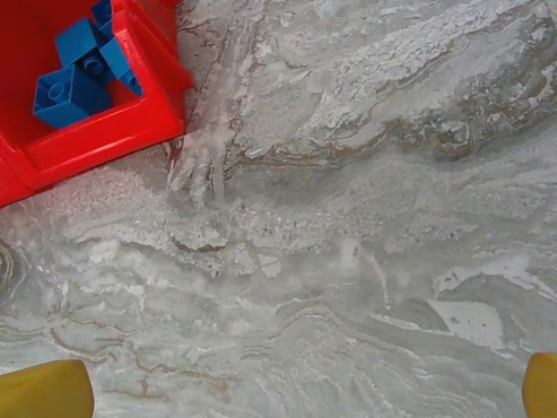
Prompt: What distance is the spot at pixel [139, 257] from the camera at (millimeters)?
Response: Maybe 293 millimeters.

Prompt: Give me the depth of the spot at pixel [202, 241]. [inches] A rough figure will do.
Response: 11 inches, roughly.

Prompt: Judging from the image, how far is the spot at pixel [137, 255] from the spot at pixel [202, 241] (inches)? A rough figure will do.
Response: About 2 inches.

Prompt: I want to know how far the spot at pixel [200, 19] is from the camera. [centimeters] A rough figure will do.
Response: Around 35 centimeters.

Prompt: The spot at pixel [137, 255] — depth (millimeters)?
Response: I'd say 294 millimeters.

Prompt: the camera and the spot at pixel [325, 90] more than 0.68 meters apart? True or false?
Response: False

